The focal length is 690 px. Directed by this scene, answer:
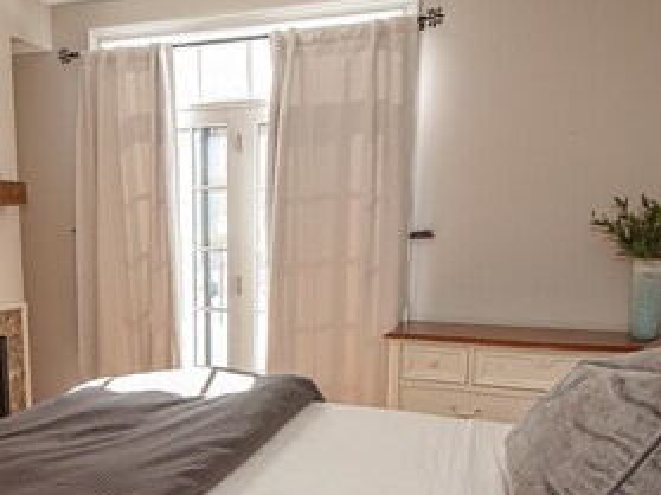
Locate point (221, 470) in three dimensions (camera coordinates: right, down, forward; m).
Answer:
(-0.26, 0.53, 1.56)

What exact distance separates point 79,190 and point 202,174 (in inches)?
28.9

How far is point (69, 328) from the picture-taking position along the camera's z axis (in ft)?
13.5

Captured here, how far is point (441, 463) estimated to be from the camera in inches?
70.5

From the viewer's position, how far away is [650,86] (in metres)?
3.38

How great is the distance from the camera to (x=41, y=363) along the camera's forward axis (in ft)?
13.5

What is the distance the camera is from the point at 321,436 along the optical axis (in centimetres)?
197

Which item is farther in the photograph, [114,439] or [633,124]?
[633,124]

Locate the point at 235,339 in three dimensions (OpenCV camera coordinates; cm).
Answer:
(-55, 53, 381)

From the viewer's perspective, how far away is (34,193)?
4141 millimetres

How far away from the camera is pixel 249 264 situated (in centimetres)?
383

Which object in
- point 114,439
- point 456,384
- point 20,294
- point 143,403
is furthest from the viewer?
point 20,294

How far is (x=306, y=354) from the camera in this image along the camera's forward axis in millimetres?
3593

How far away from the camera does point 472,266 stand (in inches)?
139

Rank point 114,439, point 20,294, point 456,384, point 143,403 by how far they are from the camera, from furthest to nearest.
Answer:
1. point 20,294
2. point 456,384
3. point 143,403
4. point 114,439

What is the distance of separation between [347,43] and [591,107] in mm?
1176

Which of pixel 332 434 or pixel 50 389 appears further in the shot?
pixel 50 389

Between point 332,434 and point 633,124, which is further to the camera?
point 633,124

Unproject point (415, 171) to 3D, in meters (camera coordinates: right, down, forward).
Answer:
(0.40, -0.36, 3.60)

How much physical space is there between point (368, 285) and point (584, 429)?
220 cm

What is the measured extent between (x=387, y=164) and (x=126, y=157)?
4.82ft

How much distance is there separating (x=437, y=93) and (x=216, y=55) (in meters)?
1.26

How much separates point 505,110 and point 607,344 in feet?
3.98
